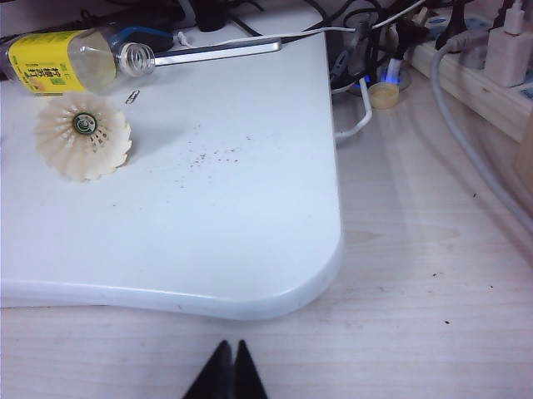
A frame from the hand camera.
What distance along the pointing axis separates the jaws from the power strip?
0.252 metres
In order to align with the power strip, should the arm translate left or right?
right
